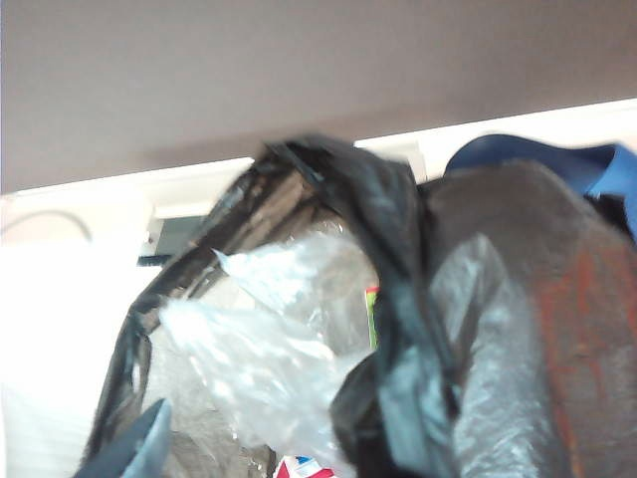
What is the direct line distance between the spot at pixel 566,104 and the spot at pixel 74,350?
a) 0.62m b) 0.32m
a) 0.62m
Can you tell me whether the spot at pixel 566,104 or the spot at pixel 74,350 is closer to the camera?
a) the spot at pixel 566,104 b) the spot at pixel 74,350
a) the spot at pixel 566,104
Checking: how far is the spot at pixel 121,95 from my camera right now?
a) 0.84m b) 0.49m
b) 0.49m
Range to the spot at pixel 284,65?
a) 0.42m b) 0.20m
a) 0.42m
